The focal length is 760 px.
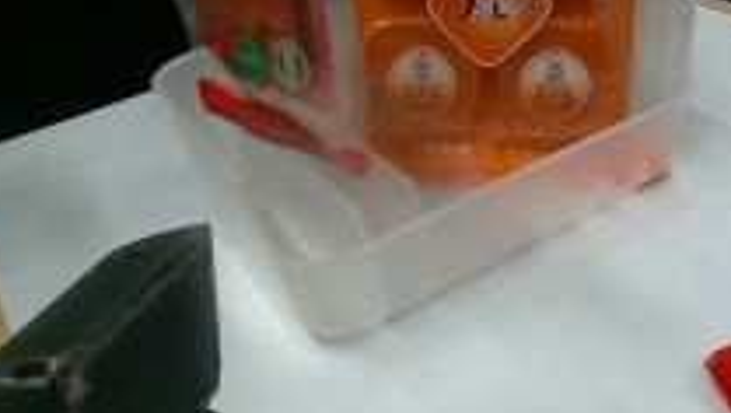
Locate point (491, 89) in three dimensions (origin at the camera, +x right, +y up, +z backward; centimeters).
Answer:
(6.6, 6.1, -39.2)

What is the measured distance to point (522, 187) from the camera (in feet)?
1.07

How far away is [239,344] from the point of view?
0.34m

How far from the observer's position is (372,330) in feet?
1.09

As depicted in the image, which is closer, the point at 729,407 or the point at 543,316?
the point at 729,407

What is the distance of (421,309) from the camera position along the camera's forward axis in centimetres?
33.8

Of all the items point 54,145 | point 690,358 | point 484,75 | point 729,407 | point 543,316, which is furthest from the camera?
point 54,145

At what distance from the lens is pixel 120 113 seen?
21.77 inches

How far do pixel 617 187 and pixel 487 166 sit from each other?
0.232ft

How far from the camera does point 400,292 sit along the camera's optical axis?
32.4 cm

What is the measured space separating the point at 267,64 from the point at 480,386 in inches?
5.89

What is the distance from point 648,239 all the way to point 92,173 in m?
0.33

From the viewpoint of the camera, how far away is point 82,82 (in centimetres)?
133.0

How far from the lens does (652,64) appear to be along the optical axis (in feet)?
1.25

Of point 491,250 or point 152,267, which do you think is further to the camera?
point 491,250

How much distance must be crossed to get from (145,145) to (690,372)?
36.5cm

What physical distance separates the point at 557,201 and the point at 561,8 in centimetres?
9.9

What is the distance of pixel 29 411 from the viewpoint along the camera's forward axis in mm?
63

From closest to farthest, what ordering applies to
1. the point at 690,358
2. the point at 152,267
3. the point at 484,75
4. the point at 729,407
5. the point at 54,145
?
the point at 152,267 < the point at 729,407 < the point at 690,358 < the point at 484,75 < the point at 54,145

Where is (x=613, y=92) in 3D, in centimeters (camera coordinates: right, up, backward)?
(12.8, 5.8, -38.3)

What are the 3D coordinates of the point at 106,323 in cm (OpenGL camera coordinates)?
(-2.3, -1.1, -7.1)

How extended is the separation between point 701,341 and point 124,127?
0.40m

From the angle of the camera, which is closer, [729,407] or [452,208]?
[729,407]
